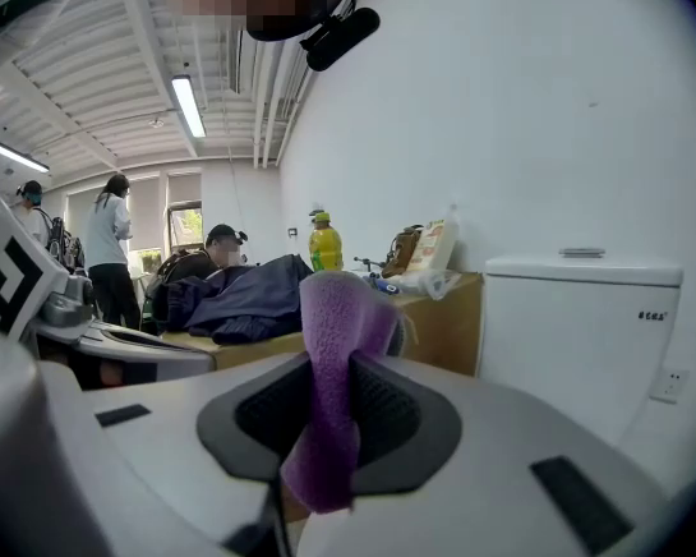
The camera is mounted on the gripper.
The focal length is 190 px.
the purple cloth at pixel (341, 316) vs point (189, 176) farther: Point (189, 176).
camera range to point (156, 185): 2.24 m.
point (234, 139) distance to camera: 2.47 m.
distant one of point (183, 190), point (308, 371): Point (183, 190).
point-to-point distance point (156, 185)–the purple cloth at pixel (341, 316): 4.29 m.
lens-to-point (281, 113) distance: 2.07 m.
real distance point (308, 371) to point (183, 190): 4.04 m.
